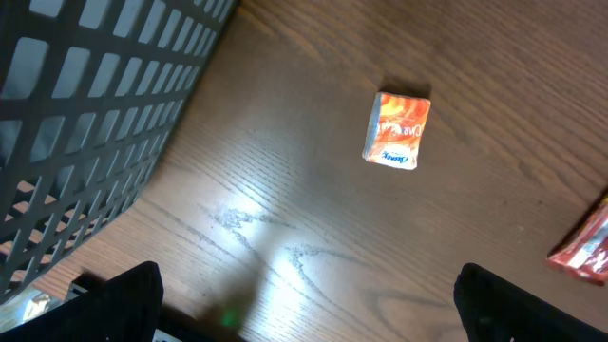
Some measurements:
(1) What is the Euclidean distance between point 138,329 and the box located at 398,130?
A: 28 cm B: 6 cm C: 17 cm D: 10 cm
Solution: A
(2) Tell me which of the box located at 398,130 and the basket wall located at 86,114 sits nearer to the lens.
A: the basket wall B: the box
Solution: A
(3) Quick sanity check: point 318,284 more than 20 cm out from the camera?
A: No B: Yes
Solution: B
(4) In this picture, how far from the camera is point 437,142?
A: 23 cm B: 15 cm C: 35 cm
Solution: C
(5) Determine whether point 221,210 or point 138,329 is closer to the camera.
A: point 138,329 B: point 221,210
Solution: A
